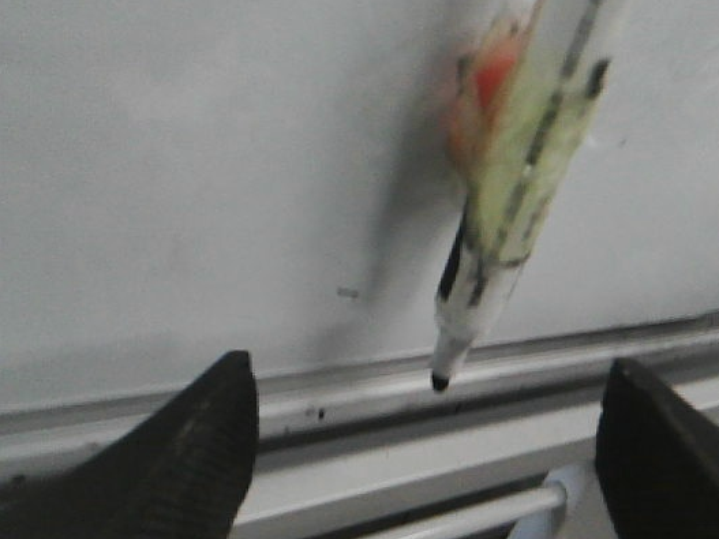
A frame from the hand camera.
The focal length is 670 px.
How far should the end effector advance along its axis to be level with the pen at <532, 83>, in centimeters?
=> 1.5 centimeters
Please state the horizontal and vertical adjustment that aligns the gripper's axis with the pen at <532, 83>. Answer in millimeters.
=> 17 millimeters to the right, 52 millimeters up
